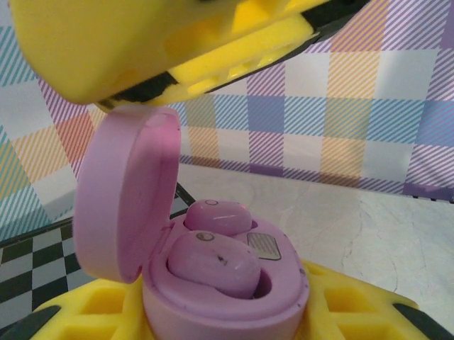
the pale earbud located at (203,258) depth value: 6 centimeters
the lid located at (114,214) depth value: 5 centimeters
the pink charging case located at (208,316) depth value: 5 centimeters
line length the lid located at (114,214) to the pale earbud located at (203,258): 2 centimeters
